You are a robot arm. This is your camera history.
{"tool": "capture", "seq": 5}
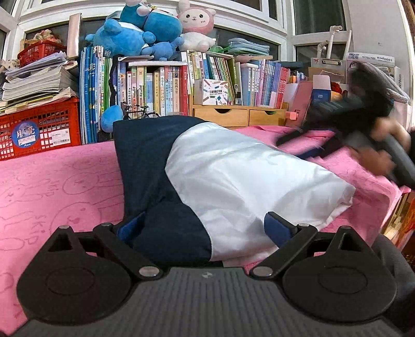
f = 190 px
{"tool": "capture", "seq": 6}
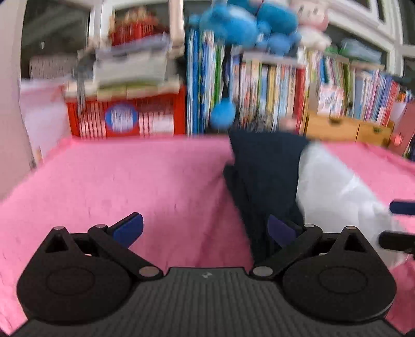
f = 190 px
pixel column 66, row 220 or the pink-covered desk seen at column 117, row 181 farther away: The pink-covered desk seen at column 117, row 181.
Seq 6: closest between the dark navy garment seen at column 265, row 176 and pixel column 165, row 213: The dark navy garment seen at column 265, row 176.
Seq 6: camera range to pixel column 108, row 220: 22.0 cm.
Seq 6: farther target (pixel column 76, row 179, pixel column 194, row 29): Pixel column 194, row 29.
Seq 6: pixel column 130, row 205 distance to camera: 25.0 cm.
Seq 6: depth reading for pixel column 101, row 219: 22.0 cm.
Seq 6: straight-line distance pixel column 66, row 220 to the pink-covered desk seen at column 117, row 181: 11.4 cm.
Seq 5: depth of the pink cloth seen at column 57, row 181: 23.0 cm.
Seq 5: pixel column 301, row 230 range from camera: 8.8 cm.
